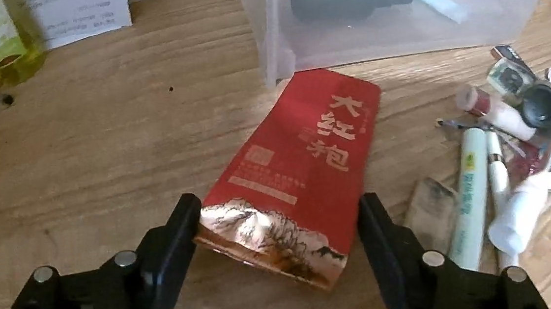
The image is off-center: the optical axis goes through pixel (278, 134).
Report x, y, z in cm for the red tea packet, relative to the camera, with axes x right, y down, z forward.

(1.0, 1.9, 12.4)

